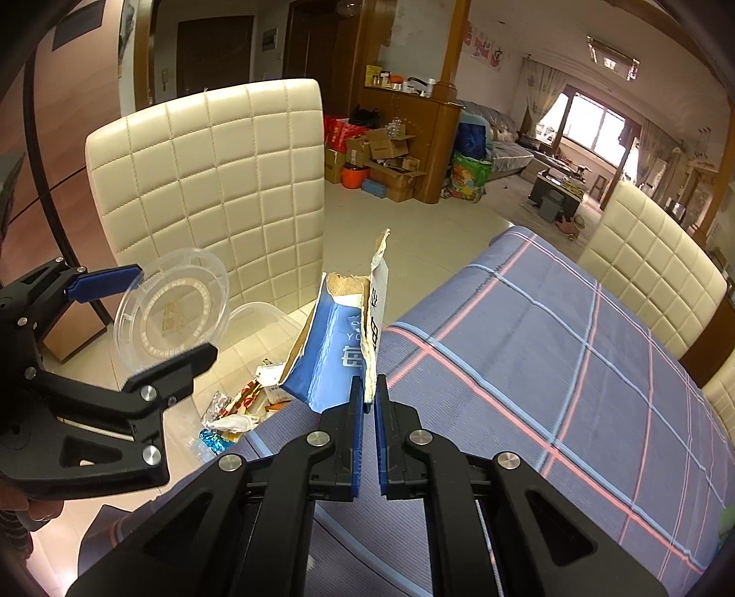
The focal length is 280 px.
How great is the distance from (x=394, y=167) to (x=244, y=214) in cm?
188.9

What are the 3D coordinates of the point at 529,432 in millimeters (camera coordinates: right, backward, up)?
(144, -205, -107)

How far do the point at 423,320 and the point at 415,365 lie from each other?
5.7 cm

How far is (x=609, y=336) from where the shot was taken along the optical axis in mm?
303

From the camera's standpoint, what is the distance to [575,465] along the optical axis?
0.18 metres

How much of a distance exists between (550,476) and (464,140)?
8.774ft

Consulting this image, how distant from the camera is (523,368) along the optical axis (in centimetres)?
25.2

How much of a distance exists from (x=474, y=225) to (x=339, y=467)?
2.28m

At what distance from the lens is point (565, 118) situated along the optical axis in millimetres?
3404

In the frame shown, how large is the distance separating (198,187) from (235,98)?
0.490 feet

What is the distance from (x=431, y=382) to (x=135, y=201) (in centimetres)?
42.9

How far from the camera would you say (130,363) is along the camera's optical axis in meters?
0.12

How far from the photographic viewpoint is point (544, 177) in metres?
2.41

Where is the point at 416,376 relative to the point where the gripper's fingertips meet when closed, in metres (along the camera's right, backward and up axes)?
(0.041, -0.105, -0.018)

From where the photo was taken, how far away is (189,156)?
11.75 inches

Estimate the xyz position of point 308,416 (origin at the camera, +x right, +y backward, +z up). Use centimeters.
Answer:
(-4.4, -20.0, -7.8)

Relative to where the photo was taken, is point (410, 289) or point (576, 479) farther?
point (410, 289)

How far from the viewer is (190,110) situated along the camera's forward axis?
0.862ft

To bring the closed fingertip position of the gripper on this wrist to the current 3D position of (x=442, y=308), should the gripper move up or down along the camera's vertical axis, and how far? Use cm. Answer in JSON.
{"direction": "up", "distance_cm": 4.0}

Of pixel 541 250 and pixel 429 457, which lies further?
pixel 541 250

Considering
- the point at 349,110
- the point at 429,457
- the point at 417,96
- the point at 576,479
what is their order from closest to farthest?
1. the point at 429,457
2. the point at 576,479
3. the point at 417,96
4. the point at 349,110

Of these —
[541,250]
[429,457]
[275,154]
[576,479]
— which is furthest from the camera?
[541,250]

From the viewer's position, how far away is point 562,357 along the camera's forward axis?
0.27m

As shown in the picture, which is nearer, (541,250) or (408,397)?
(408,397)

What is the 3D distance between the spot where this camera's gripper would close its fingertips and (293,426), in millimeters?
97

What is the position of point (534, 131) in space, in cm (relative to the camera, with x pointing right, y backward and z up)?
(327.4, -396.1, 354.9)

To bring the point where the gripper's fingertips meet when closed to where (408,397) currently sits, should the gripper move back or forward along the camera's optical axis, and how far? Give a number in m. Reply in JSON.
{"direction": "forward", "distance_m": 0.091}
